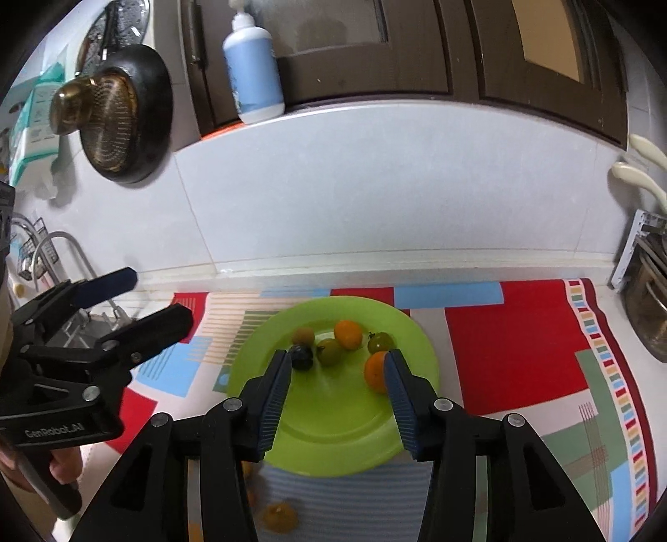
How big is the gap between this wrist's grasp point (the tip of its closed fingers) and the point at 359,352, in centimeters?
15.4

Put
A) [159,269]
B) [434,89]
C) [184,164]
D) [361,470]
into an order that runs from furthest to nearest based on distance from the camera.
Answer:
[159,269] > [184,164] > [434,89] > [361,470]

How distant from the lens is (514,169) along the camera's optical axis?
9.13 inches

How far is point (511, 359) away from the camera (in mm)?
235

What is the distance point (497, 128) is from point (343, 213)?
217 millimetres

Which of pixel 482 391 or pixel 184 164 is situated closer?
pixel 482 391

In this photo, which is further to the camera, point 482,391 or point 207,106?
point 207,106

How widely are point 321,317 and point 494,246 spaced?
254mm

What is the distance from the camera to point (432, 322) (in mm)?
301

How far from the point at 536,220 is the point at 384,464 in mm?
347

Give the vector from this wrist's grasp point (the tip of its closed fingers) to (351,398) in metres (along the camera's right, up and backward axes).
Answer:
(0.013, -0.073, -0.106)

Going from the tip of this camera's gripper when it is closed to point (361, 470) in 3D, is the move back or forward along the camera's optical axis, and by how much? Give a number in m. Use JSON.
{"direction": "forward", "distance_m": 0.037}

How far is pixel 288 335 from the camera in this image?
0.990ft

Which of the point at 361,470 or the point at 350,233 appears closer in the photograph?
the point at 361,470

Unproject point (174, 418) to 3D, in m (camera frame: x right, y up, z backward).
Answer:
(-0.192, -0.156, -0.230)

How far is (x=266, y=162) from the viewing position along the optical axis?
0.885 ft

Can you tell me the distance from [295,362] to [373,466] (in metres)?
0.132

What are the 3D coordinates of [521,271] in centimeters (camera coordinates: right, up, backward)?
(26.3, 2.2, -29.9)

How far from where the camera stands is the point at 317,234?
326 mm

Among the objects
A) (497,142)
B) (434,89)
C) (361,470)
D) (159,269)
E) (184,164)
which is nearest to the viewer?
(361,470)

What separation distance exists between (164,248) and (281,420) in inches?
13.57

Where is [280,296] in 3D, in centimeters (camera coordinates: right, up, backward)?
(-8.0, -1.4, -35.8)

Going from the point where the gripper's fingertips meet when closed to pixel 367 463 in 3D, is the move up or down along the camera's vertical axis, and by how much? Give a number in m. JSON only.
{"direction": "down", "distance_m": 0.105}

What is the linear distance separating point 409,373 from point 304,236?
10.47 inches

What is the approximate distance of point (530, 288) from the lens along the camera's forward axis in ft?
0.969

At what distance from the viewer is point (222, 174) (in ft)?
0.925

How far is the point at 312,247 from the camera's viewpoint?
0.340 m
